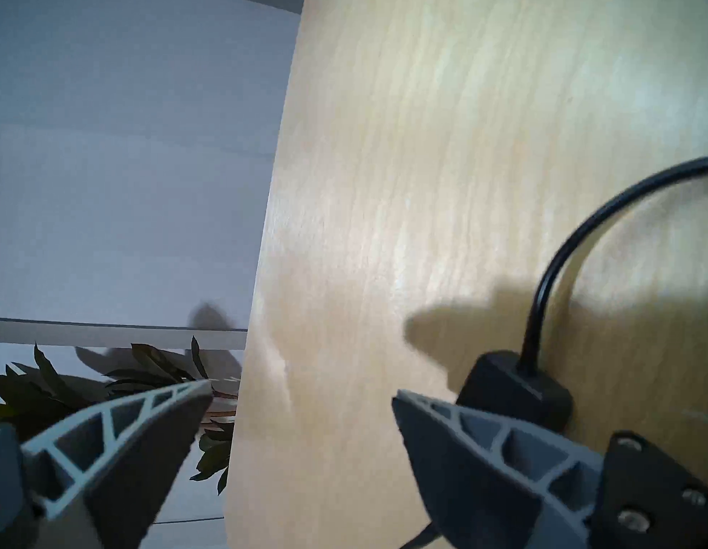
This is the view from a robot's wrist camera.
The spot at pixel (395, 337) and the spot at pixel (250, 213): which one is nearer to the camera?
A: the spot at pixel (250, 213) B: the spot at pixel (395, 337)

B

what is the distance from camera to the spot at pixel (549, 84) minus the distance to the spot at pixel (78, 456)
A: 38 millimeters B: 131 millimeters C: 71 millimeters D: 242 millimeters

A

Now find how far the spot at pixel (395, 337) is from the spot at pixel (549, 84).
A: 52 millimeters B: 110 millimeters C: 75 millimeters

B

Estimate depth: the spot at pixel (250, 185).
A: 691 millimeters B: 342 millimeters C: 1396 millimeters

C

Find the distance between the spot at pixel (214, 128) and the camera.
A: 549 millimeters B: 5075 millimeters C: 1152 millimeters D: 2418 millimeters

C

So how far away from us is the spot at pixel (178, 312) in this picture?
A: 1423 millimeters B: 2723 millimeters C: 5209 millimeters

A

